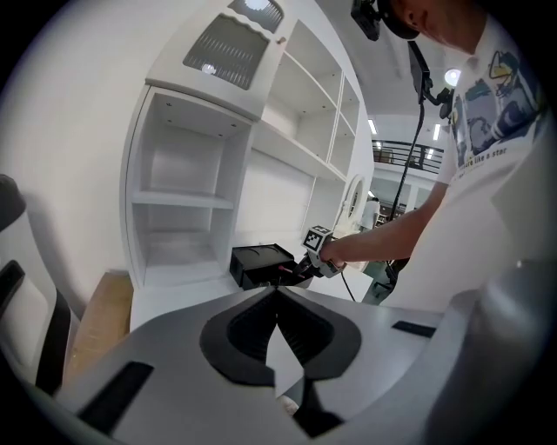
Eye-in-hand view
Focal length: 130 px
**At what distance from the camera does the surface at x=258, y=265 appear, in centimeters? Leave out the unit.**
43.8

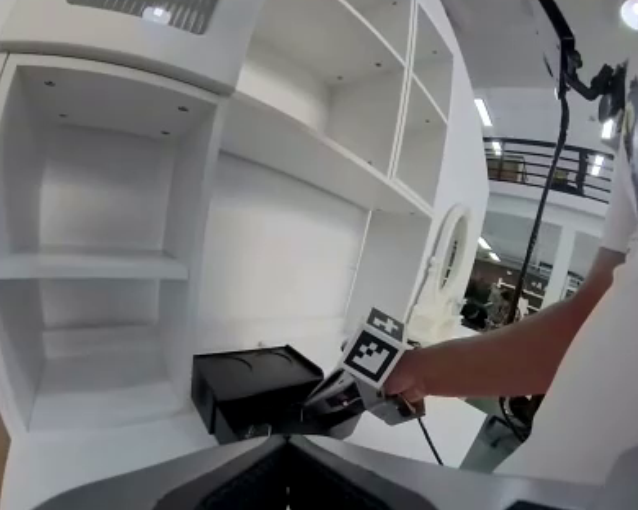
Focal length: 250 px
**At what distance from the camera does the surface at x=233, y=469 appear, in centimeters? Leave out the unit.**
5.6

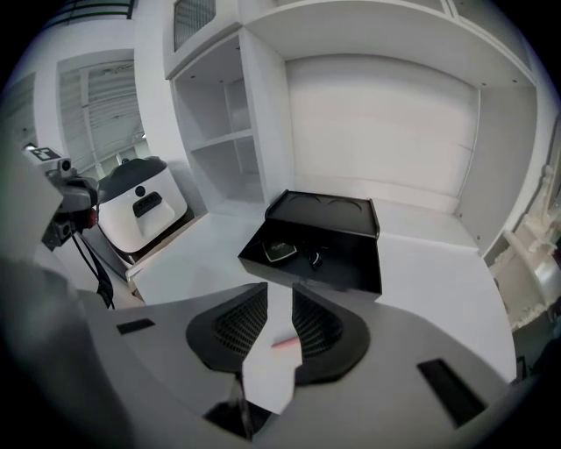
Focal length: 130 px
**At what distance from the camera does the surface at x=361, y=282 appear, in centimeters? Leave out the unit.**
21.0

